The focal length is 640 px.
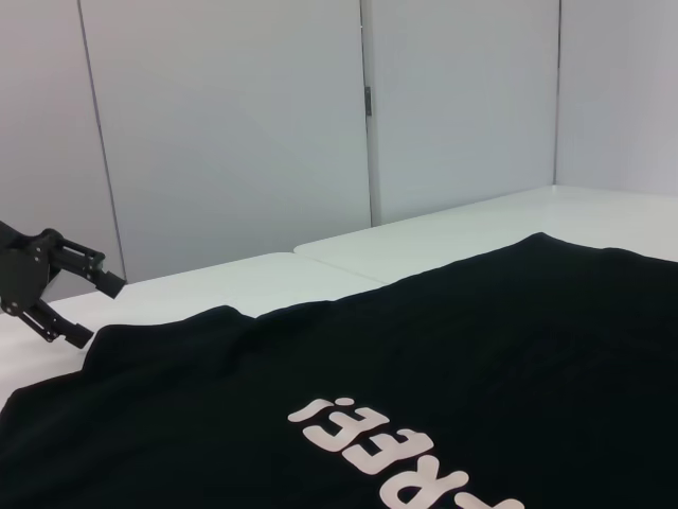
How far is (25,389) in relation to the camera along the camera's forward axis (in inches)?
19.32

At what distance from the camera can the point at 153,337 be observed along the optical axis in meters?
0.568

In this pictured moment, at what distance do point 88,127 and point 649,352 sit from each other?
0.774 m

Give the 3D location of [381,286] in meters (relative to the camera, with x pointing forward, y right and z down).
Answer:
(0.701, 0.040, 0.034)

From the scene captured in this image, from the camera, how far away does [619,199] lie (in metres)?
1.055

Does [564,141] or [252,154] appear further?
[564,141]

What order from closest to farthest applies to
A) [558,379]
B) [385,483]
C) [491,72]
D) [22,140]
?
[385,483]
[558,379]
[22,140]
[491,72]

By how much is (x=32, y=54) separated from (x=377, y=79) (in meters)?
0.483

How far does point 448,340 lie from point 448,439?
0.504 ft

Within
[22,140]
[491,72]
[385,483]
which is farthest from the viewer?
[491,72]

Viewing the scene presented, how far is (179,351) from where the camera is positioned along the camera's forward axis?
0.538 metres

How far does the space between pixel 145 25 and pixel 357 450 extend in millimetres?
679

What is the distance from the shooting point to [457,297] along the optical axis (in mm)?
646

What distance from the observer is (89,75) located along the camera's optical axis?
89.7 cm

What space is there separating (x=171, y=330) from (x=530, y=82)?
0.813m

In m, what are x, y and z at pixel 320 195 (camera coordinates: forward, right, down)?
(0.996, -0.039, -0.094)

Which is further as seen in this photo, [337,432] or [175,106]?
[175,106]

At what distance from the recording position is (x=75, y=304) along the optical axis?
706 millimetres

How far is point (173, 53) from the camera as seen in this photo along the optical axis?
874 mm

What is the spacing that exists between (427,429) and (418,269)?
1.174ft

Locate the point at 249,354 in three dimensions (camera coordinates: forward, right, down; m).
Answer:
(0.535, -0.080, 0.082)

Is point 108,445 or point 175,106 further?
point 175,106

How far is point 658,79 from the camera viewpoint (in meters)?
1.007
